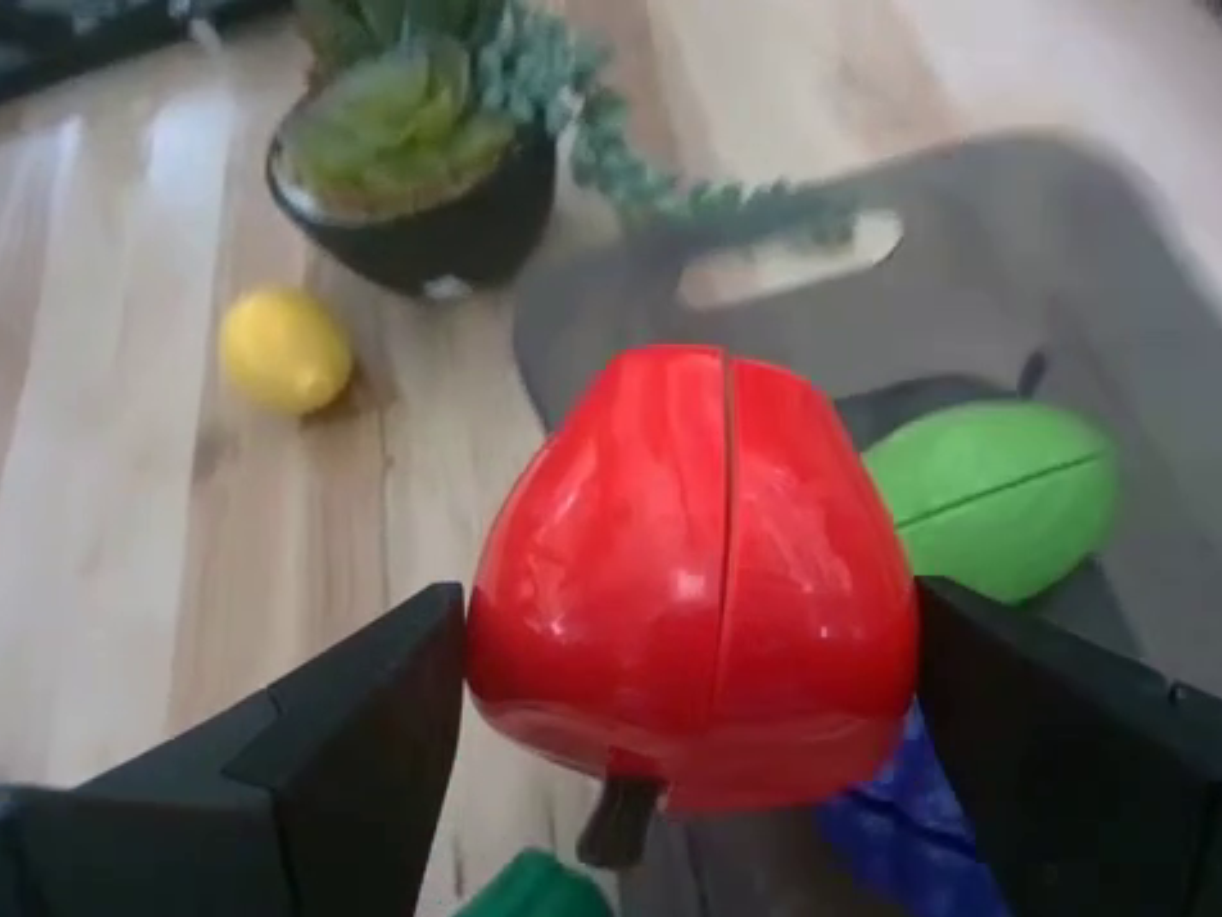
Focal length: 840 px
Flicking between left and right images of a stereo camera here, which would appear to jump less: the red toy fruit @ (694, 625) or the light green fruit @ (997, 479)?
The light green fruit

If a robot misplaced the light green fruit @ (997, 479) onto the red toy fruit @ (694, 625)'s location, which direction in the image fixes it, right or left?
Right

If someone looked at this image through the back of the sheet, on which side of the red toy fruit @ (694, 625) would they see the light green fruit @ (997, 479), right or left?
Left

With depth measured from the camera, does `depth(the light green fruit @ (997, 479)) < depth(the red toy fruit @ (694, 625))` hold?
No

